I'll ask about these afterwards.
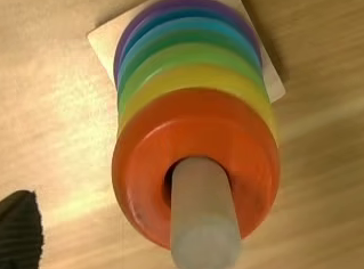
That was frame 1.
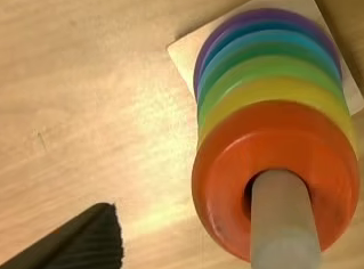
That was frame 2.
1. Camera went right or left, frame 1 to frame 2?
left
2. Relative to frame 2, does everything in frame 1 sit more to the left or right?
left
